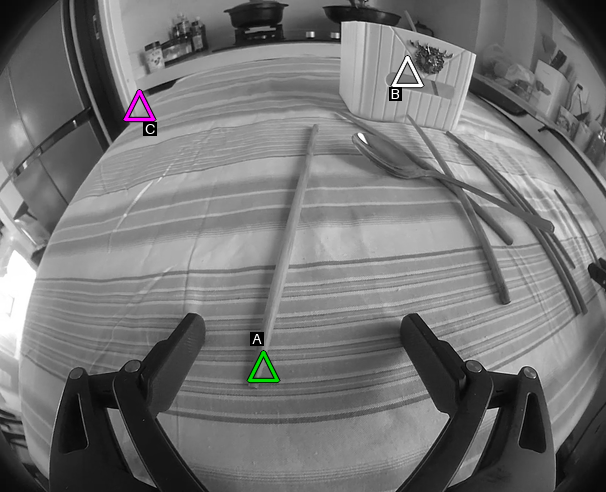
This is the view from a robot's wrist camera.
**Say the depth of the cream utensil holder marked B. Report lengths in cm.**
18.1 cm.

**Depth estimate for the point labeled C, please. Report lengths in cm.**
49.9 cm.

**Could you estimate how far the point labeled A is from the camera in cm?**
9.7 cm.

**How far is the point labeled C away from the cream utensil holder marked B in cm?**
75.0 cm.

